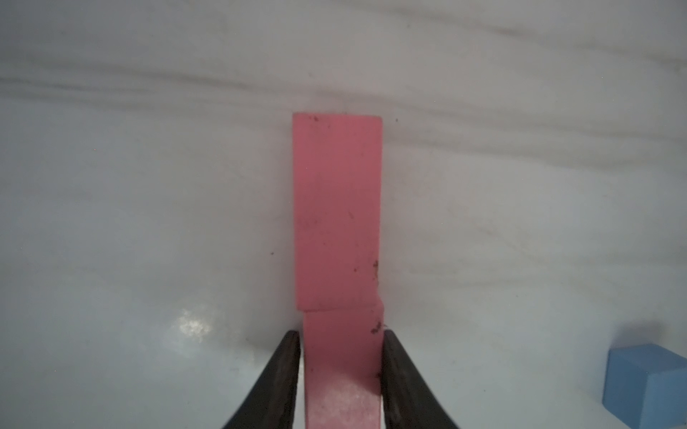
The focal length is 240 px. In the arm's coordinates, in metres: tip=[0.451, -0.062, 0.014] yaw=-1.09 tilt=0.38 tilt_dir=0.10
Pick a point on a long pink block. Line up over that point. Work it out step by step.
Long pink block: at (336, 208)
Going straight down, the gripper lands at: (340, 345)
Error right in the picture ≈ -0.004 m
Error up in the picture ≈ 0.053 m
Picture right, in the arm's axes = (cos(yaw), sin(yaw)) = (cos(-1.09), sin(-1.09)) = (0.462, -0.887)
Picture up, in the arm's axes = (-sin(yaw), cos(yaw)) = (0.887, 0.462)
Move = error right * picture right + error up * picture up = -0.004 * (0.462, -0.887) + 0.053 * (0.887, 0.462) = (0.045, 0.028) m
Target = tip + move = (0.451, -0.062) + (0.045, 0.028) = (0.496, -0.034) m
Length of the move = sqrt(0.045^2 + 0.028^2) = 0.053 m
Lined up before the move (within 0.02 m)? 0.053 >= 0.02, so no
